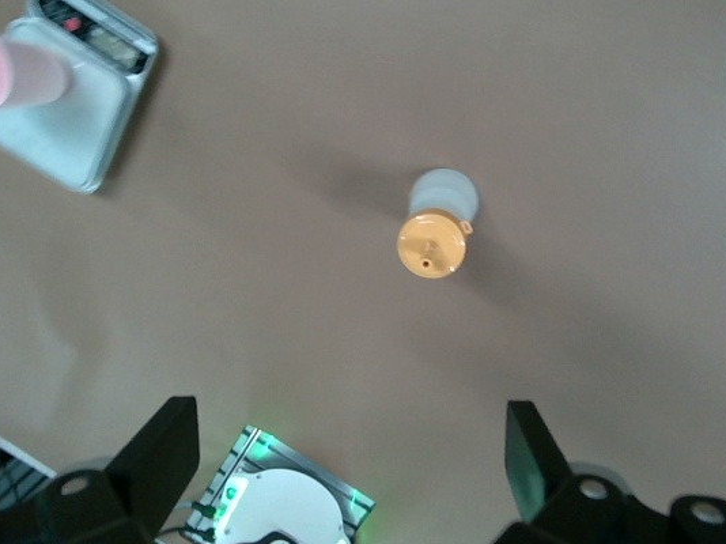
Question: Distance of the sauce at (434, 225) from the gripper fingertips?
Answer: approx. 25 centimeters

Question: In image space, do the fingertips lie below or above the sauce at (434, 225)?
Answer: below

